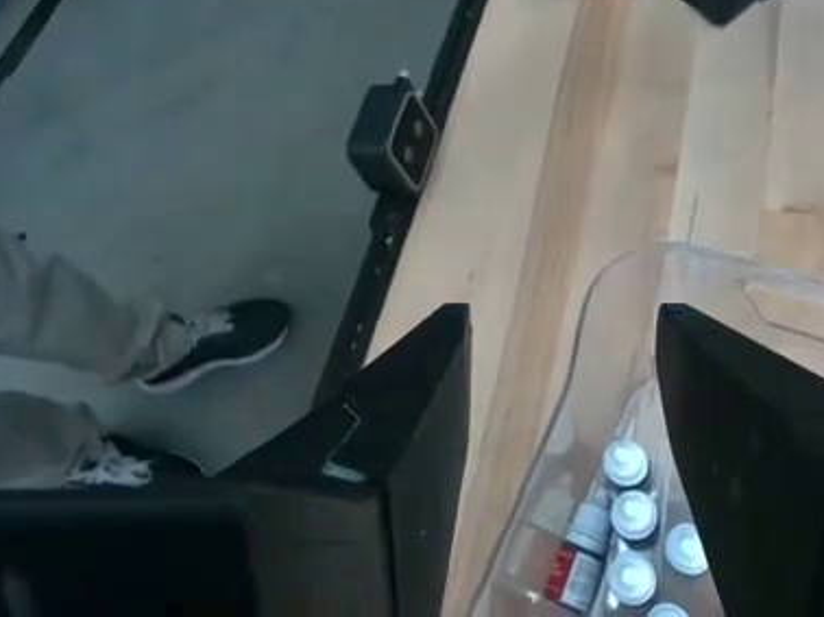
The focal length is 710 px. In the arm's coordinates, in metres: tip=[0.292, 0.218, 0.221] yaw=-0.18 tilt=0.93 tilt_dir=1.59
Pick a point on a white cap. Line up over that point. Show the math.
White cap: pixel (685, 565)
Where the gripper would land: (672, 528)
Offset right in the picture: about 0.004 m
Offset up in the picture: about -0.016 m
Picture right, in the arm's axes = (cos(yaw), sin(yaw)) = (cos(-0.18), sin(-0.18)) = (0.984, -0.179)
Picture up, in the arm's axes = (-sin(yaw), cos(yaw)) = (0.179, 0.984)
Move = offset right * picture right + offset up * picture up = 0.004 * (0.984, -0.179) + (-0.016) * (0.179, 0.984) = (0.001, -0.016) m
Goal = tip + move = (0.292, 0.218) + (0.001, -0.016) = (0.293, 0.202) m
Distance to move = sqrt(0.001^2 + (-0.016)^2) = 0.016 m
Lined up before moving (within 0.02 m)? 0.016 < 0.02, so yes
